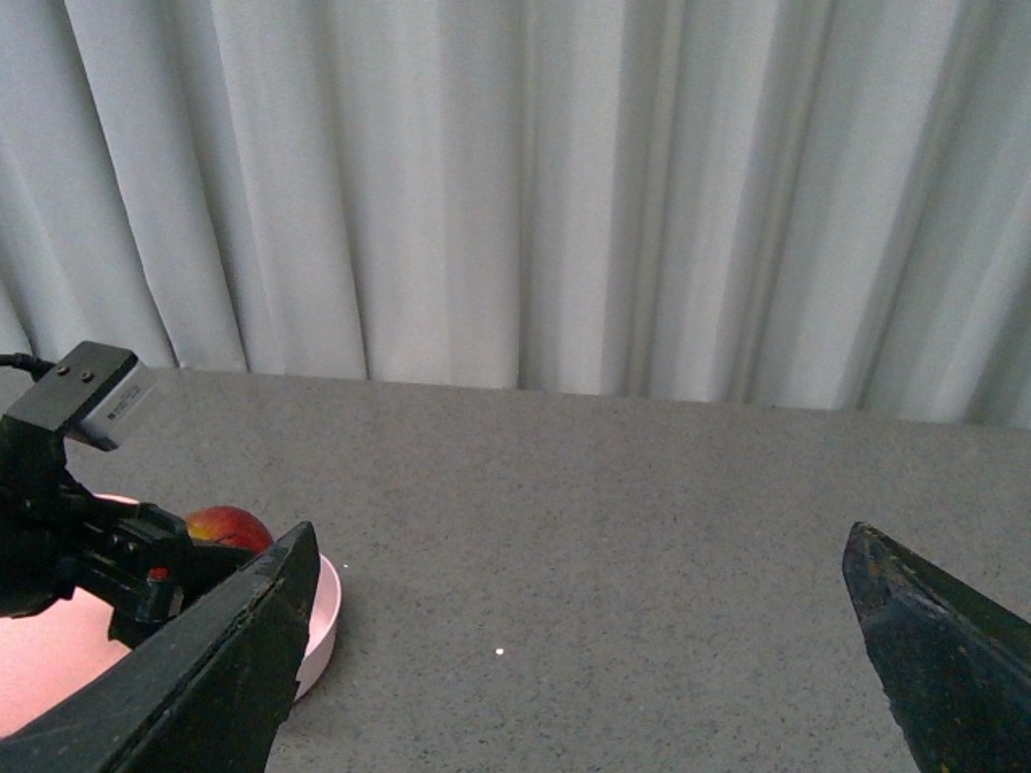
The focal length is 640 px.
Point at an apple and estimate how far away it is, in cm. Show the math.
Position in the image: (231, 525)
Edges: (188, 517), (271, 536)
Span in the image = sqrt((271 - 188)**2 + (536 - 517)**2) = 85 px
Real span ~ 5.0 cm
Distance from the camera = focal length * real span / span in the image = 640 * 5.0 / 85 = 37.6 cm
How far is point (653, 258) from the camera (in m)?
0.670
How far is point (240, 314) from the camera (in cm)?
73.2
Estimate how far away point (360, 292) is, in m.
0.694
